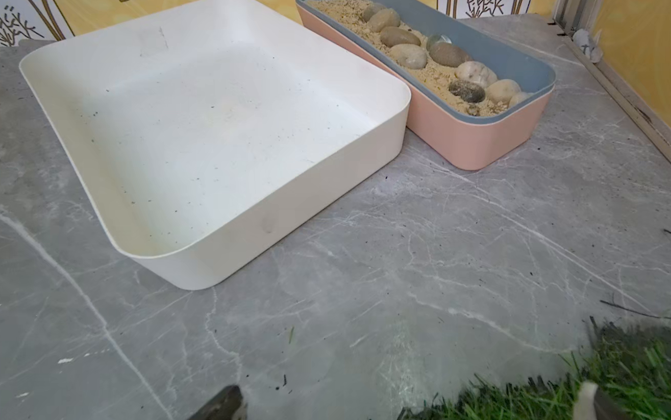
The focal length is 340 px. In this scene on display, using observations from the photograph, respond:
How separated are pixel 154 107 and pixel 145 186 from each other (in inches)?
3.91

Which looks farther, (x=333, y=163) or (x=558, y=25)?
(x=558, y=25)

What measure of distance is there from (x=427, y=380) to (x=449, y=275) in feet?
0.189

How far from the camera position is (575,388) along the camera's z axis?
0.444ft

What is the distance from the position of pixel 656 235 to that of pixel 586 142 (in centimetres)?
9.2

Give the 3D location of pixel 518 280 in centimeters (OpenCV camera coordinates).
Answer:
(10.6, 3.8, 18.4)

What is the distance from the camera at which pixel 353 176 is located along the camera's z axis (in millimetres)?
237

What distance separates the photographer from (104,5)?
1.536ft

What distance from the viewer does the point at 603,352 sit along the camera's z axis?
143mm

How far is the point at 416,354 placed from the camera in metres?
0.168

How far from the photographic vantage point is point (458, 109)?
0.792 feet

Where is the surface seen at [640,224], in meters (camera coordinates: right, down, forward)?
(0.203, 0.009, 0.197)

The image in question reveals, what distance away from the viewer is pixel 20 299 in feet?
0.740

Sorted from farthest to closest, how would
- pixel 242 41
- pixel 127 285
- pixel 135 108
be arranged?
pixel 242 41 → pixel 135 108 → pixel 127 285

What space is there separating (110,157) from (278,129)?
0.411 ft

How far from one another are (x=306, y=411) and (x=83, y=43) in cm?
34.7

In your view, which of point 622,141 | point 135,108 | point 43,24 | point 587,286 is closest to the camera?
point 587,286

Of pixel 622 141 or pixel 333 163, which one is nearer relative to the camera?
pixel 333 163

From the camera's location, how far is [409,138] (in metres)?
0.275

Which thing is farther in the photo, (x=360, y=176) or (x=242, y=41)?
(x=242, y=41)

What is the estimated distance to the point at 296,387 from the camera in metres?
0.169

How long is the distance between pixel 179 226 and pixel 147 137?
0.106 m

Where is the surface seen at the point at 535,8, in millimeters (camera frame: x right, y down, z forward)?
(283, -266, 442)
